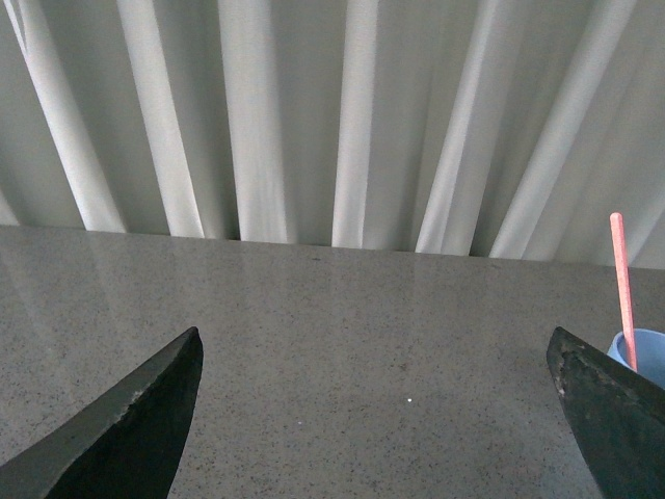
estimated depth of the blue cup (cm) = 37.3
the blue cup side relative to gripper (left/right) = right
Vertical direction from the tool axis to the blue cup in wrist view = down
